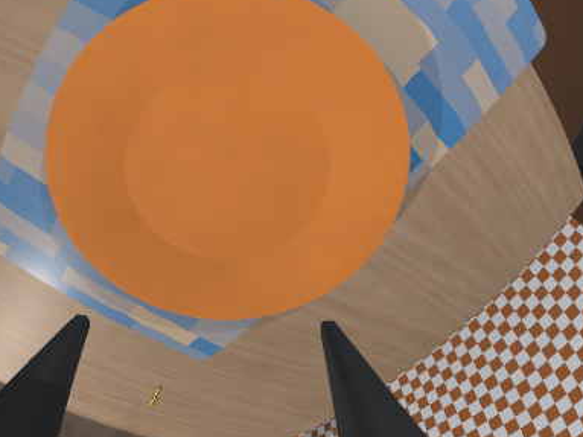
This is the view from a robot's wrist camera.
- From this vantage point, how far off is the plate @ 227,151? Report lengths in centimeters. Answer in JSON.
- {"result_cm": 20.6}
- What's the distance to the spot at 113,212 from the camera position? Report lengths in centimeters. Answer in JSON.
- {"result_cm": 20.8}
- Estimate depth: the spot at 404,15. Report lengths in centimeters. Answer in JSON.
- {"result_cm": 18.0}
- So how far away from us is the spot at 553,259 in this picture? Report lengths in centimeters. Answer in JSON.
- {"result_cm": 44.0}
